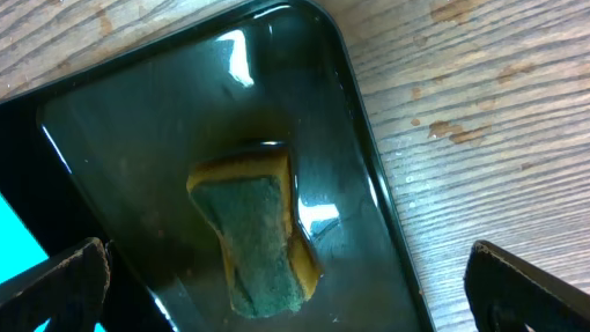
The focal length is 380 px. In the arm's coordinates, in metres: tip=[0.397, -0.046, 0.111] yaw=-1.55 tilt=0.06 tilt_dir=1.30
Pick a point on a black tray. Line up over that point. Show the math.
Black tray: pixel (149, 147)
Where the gripper would land: (299, 101)
Gap right in the image ≈ -0.086 m
Gap up in the image ≈ -0.031 m
Image right, in the arm's axes = (cos(yaw), sin(yaw)) = (cos(-1.55), sin(-1.55)) = (0.021, -1.000)
Image up, in the arm's axes = (-sin(yaw), cos(yaw)) = (1.000, 0.021)
Move = gap right · image right + gap up · image up = -0.086 · (0.021, -1.000) + (-0.031) · (1.000, 0.021) = (-0.033, 0.085) m
Target = tip + move = (0.397, -0.046) + (-0.033, 0.085) = (0.364, 0.039) m
Distance to move = √((-0.033)² + 0.085²) = 0.091 m
Already lined up (within 0.02 m)? 0.091 ≥ 0.02, so no
